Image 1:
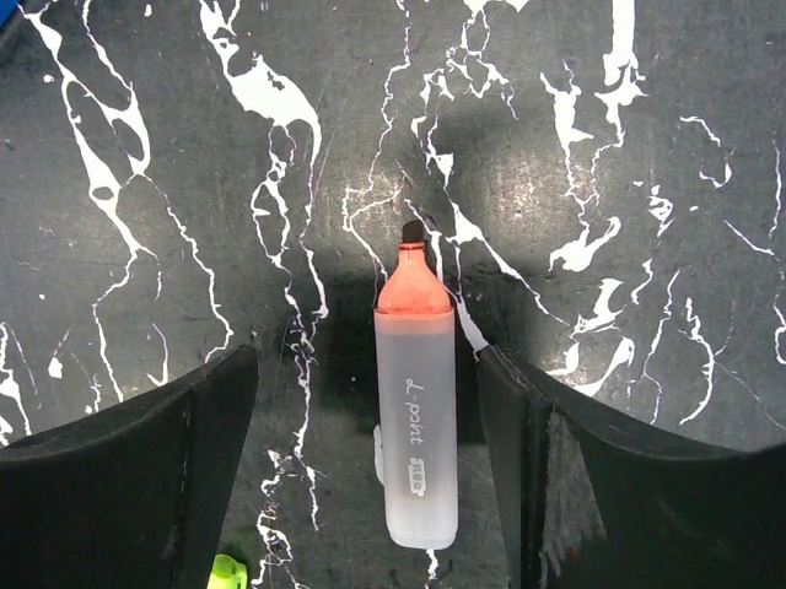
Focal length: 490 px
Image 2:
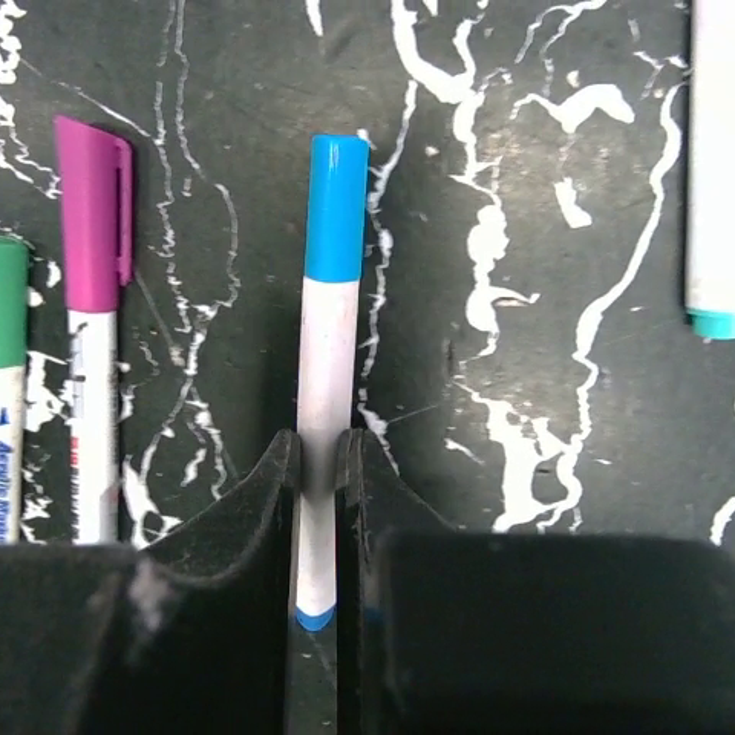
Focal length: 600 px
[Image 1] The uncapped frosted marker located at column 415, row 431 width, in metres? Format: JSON {"estimate_m": 0.023}
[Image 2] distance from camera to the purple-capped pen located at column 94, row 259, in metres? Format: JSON {"estimate_m": 0.134}
